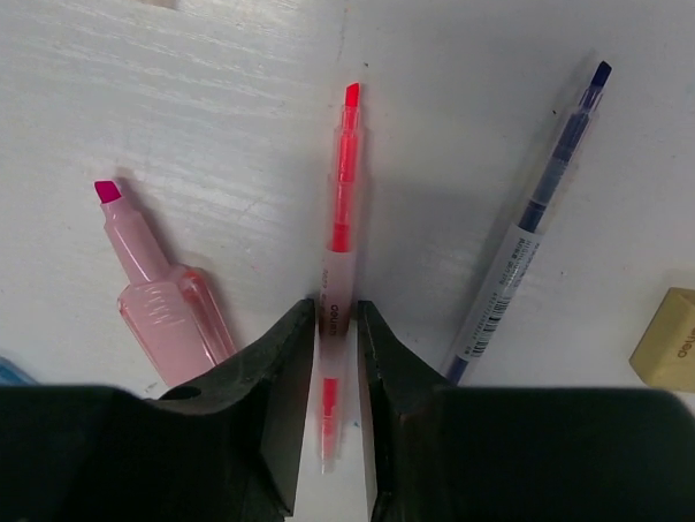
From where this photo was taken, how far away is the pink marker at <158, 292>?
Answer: 13.6 cm
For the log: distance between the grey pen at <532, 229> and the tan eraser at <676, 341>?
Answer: 6.1 cm
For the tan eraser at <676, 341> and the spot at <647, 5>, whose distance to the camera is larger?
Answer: the tan eraser at <676, 341>
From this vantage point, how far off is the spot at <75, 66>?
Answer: 11.5 cm
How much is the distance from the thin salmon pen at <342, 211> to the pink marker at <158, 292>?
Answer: 6.0 cm
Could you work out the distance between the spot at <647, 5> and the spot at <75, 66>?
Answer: 14.2 cm
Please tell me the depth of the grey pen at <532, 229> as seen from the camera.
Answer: 13.0 cm
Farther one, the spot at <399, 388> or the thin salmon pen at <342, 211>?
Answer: the thin salmon pen at <342, 211>
